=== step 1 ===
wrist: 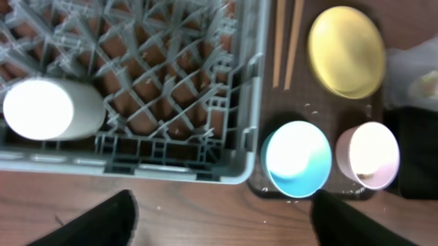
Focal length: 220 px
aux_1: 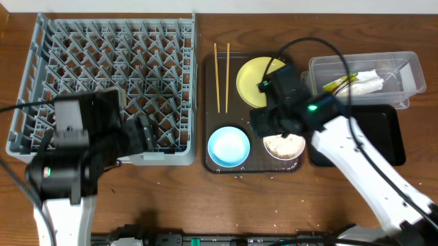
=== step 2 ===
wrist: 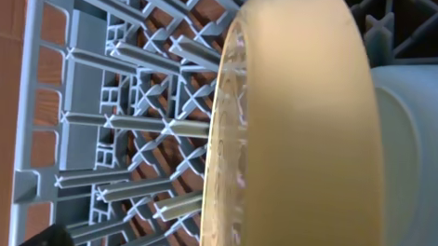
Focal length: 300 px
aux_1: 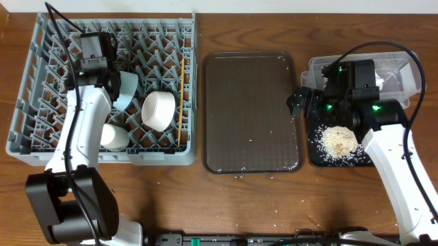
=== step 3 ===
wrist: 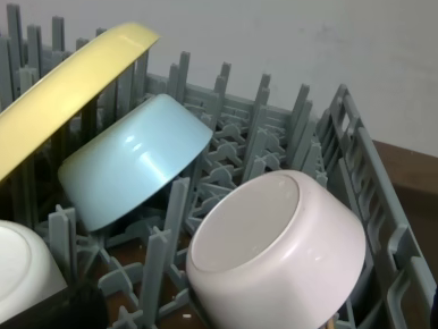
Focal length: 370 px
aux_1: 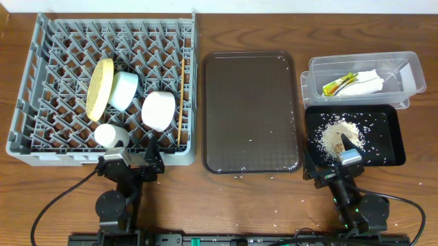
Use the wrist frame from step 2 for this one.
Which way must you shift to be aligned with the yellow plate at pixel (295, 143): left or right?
Right.
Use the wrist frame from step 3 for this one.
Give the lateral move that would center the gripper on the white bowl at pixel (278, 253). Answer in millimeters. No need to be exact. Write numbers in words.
Right by eight millimetres.
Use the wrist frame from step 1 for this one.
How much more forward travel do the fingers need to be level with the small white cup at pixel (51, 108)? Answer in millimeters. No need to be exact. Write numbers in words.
One hundred twenty-four millimetres.
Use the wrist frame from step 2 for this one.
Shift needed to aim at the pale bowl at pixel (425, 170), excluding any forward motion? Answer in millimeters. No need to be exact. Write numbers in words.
Right by seventy-seven millimetres and up by twenty-two millimetres.
